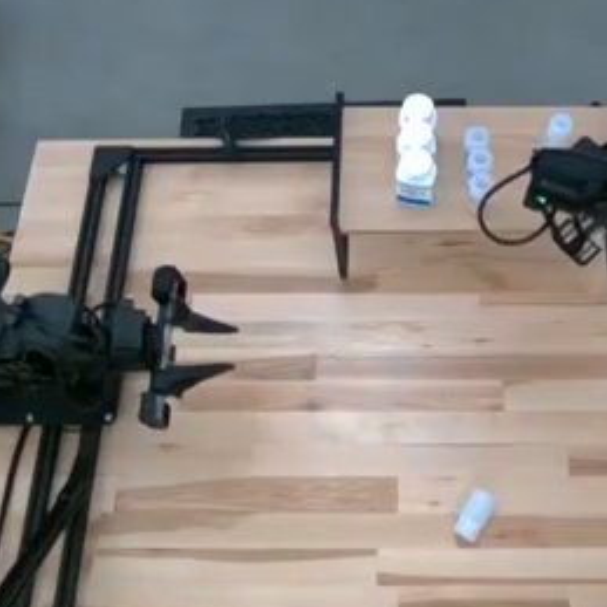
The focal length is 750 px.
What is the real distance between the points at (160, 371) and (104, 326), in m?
0.088
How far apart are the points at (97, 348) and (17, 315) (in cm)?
9.4
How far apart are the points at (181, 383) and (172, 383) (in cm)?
3.2
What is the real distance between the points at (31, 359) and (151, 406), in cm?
14.8
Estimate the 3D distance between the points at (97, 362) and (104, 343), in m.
0.023
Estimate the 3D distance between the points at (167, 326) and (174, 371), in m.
0.065
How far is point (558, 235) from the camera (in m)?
0.895
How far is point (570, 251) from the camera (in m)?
0.894
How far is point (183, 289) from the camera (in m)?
0.926
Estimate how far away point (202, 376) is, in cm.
86.1
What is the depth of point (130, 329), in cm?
79.8
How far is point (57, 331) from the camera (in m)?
0.774
